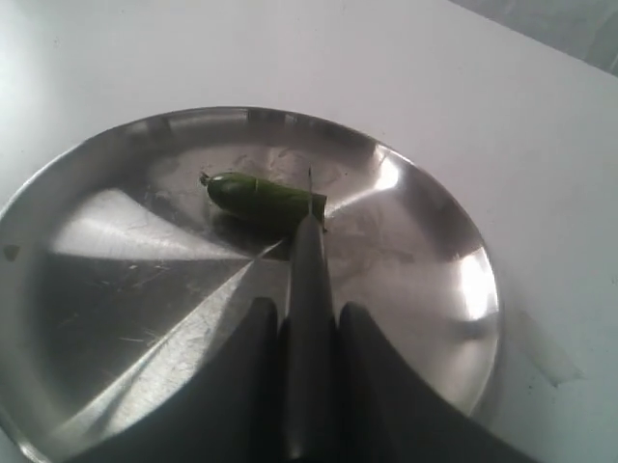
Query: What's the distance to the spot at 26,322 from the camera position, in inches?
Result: Around 8.0 in
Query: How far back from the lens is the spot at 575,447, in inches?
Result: Around 7.4 in
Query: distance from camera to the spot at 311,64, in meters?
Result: Around 0.418 m
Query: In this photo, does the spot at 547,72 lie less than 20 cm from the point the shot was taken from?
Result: No
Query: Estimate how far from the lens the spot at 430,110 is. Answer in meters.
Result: Around 0.372 m
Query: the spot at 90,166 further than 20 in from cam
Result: No
